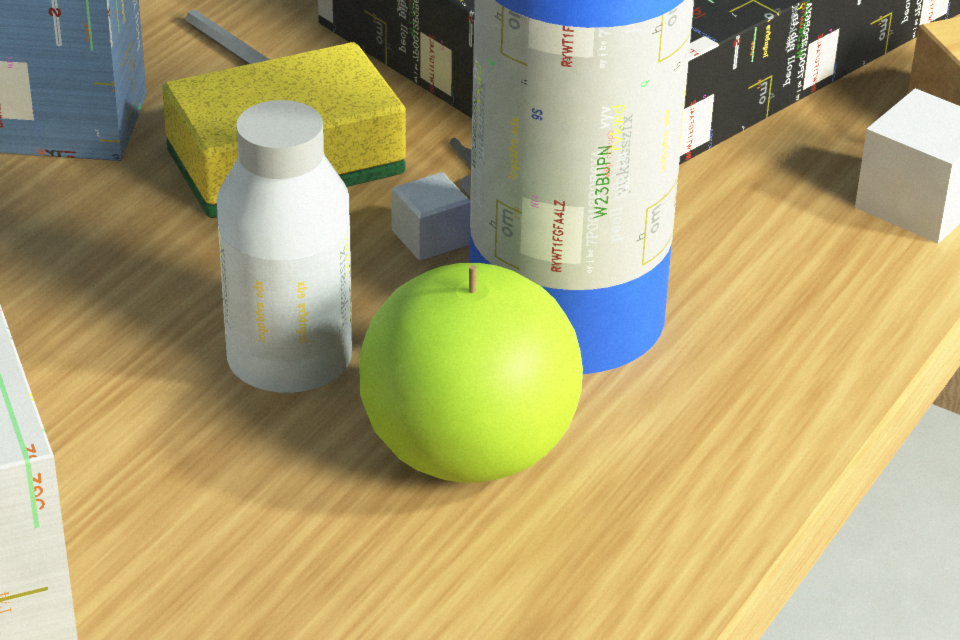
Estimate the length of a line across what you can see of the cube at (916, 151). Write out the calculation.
True size ≈ 5.7 cm
Edge pixels: (905, 229), (925, 93)
Size in the image = √((925 - 905)² + (229 - 93)²) = 137 px
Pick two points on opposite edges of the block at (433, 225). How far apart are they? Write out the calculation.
True size ≈ 3.1 cm
Edge pixels: (420, 179), (442, 253)
Size in the image = √((442 - 420)² + (253 - 179)²) = 77 px
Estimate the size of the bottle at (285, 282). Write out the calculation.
True size ≈ 11.0 cm
Edge pixels: (278, 100), (290, 392)
Size in the image = √((290 - 278)² + (392 - 100)²) = 292 px
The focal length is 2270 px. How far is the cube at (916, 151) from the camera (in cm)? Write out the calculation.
Distance from the camera = focal length × true size / size in the image = 2270 × 5.7 / 137 = 94.4 cm
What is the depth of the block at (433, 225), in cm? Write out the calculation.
Distance from the camera = focal length × true size / size in the image = 2270 × 3.1 / 77 = 91.4 cm
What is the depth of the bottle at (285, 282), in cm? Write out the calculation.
Distance from the camera = focal length × true size / size in the image = 2270 × 11.0 / 292 = 85.5 cm
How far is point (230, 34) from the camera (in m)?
1.020
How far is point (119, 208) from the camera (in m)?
0.926
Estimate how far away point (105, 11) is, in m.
0.906
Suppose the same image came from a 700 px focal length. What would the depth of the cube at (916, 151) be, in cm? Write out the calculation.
Distance from the camera = focal length × true size / size in the image = 700 × 5.7 / 137 = 29.1 cm
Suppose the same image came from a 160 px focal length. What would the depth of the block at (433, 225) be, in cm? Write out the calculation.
Distance from the camera = focal length × true size / size in the image = 160 × 3.1 / 77 = 6.4 cm
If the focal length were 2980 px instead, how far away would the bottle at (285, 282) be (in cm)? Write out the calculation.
Distance from the camera = focal length × true size / size in the image = 2980 × 11.0 / 292 = 112.3 cm
